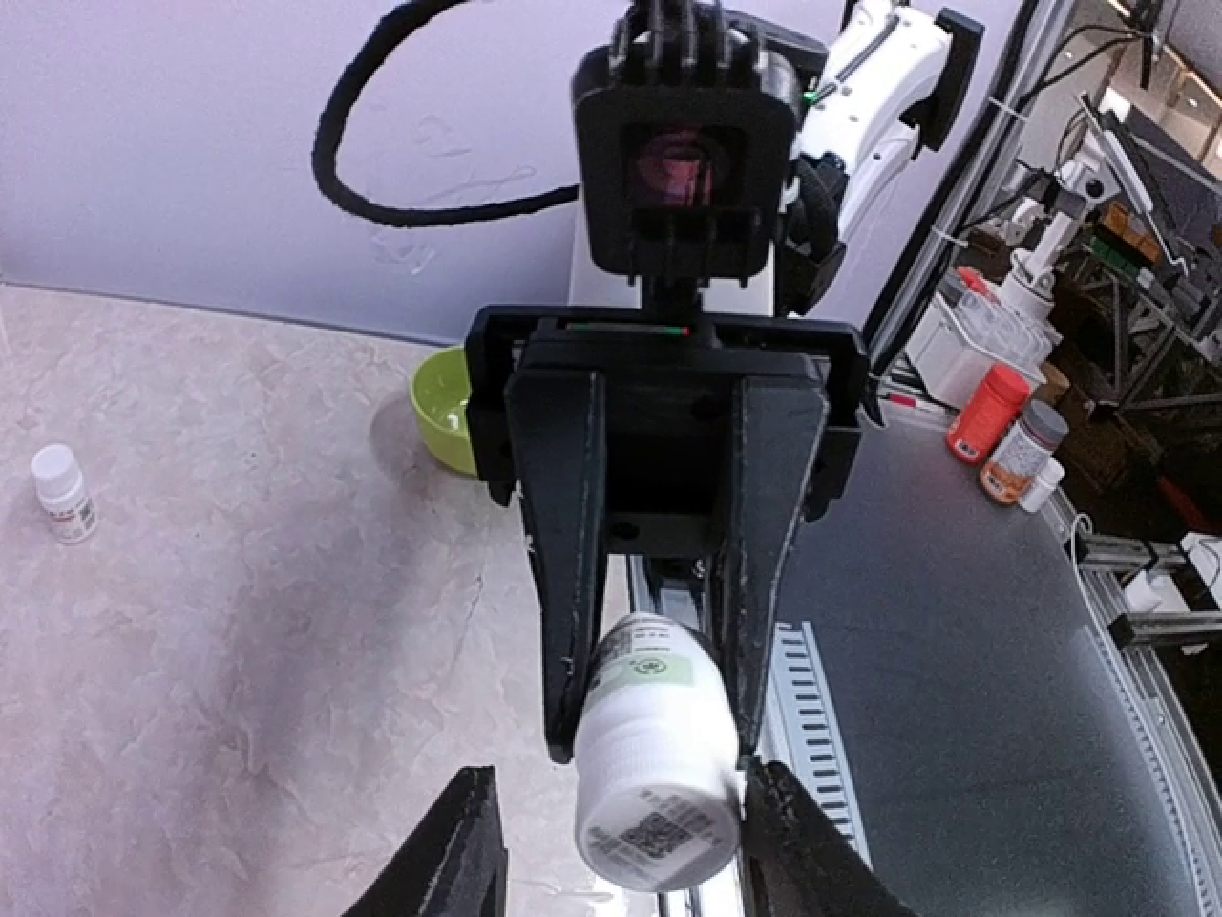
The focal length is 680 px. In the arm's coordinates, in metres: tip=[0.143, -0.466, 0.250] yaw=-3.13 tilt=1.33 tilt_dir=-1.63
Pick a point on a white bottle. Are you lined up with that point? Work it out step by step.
White bottle: pixel (655, 749)
Where the gripper would land if lowered straight down: (621, 793)
Offset right in the image ≈ 0.003 m
Offset up in the image ≈ 0.004 m
Image right, in the arm's axes = (cos(yaw), sin(yaw)) = (cos(-3.13), sin(-3.13)) = (-1.000, -0.012)
Image up, in the arm's axes = (-sin(yaw), cos(yaw)) = (0.012, -1.000)
Move = offset right × image right + offset up × image up = 0.003 × (-1.000, -0.012) + 0.004 × (0.012, -1.000) = (-0.003, -0.004) m
Goal = tip + move = (0.143, -0.466) + (-0.003, -0.004) = (0.140, -0.470) m
Length of the move = √((-0.003)² + (-0.004)²) = 0.005 m
Lined up (within 0.02 m)? 0.005 < 0.02, so yes
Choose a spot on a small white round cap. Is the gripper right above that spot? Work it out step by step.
Small white round cap: pixel (58, 472)
Where the gripper would land if lowered straight down: (621, 793)
Offset right in the image ≈ -0.282 m
Offset up in the image ≈ 0.184 m
Image right, in the arm's axes = (cos(yaw), sin(yaw)) = (cos(-3.13), sin(-3.13)) = (-1.000, -0.012)
Image up, in the arm's axes = (-sin(yaw), cos(yaw)) = (0.012, -1.000)
Move = offset right × image right + offset up × image up = -0.282 × (-1.000, -0.012) + 0.184 × (0.012, -1.000) = (0.284, -0.181) m
Goal = tip + move = (0.143, -0.466) + (0.284, -0.181) = (0.427, -0.647) m
Length of the move = √(0.284² + (-0.181)²) = 0.337 m
Lined up (within 0.02 m)? 0.337 ≥ 0.02, so no
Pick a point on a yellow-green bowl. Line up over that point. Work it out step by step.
Yellow-green bowl: pixel (440, 383)
Where the gripper would land if lowered straight down: (621, 793)
Offset right in the image ≈ -0.077 m
Offset up in the image ≈ 0.368 m
Image right, in the arm's axes = (cos(yaw), sin(yaw)) = (cos(-3.13), sin(-3.13)) = (-1.000, -0.012)
Image up, in the arm's axes = (-sin(yaw), cos(yaw)) = (0.012, -1.000)
Move = offset right × image right + offset up × image up = -0.077 × (-1.000, -0.012) + 0.368 × (0.012, -1.000) = (0.081, -0.367) m
Goal = tip + move = (0.143, -0.466) + (0.081, -0.367) = (0.224, -0.833) m
Length of the move = √(0.081² + (-0.367)²) = 0.376 m
Lined up already (within 0.02 m)? 0.376 ≥ 0.02, so no
